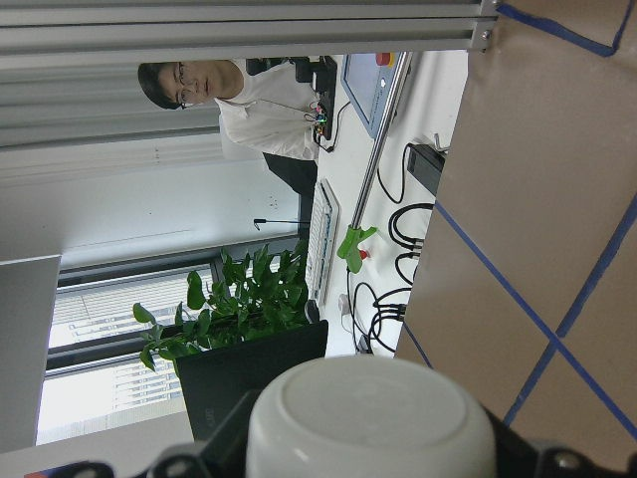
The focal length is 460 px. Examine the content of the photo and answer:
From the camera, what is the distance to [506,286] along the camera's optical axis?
0.503 metres

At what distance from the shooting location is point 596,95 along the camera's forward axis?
361 mm

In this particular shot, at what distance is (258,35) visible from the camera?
0.384 m

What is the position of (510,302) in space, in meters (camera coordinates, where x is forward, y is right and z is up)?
(0.501, 0.205, -0.068)

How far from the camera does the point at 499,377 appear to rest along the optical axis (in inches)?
21.21

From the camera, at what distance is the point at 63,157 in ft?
10.614

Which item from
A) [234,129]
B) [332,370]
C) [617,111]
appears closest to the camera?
[332,370]

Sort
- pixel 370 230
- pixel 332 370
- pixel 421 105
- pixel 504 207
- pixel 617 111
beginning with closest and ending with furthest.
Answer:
1. pixel 332 370
2. pixel 617 111
3. pixel 504 207
4. pixel 421 105
5. pixel 370 230

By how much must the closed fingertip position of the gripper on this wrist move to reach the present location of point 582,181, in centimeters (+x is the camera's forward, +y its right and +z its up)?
(22.7, 20.8, 10.6)

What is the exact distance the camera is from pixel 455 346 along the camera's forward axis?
620mm

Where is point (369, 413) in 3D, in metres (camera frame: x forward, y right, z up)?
(0.116, 0.012, -0.044)

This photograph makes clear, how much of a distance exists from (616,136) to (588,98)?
4.0cm

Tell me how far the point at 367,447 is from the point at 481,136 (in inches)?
17.99

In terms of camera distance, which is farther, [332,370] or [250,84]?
[250,84]

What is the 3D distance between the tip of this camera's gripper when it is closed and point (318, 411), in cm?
4.7

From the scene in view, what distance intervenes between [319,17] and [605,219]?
28.7 cm

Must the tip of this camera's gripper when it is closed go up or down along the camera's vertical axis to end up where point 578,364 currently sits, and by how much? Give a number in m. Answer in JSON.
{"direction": "down", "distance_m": 0.057}

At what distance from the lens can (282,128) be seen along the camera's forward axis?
1.445m

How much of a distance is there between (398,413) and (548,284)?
0.381 metres

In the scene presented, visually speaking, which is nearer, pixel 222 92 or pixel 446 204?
pixel 446 204

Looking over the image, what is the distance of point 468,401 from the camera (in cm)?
12.2

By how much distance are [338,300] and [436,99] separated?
0.743m

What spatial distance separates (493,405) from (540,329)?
0.485 feet

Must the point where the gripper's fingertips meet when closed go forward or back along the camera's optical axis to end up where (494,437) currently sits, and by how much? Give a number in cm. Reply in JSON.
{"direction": "back", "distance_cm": 4.5}

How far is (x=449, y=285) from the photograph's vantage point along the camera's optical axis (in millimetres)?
609

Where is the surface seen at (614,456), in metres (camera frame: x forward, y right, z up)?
(0.397, 0.254, -0.188)

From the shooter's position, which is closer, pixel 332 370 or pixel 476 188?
pixel 332 370
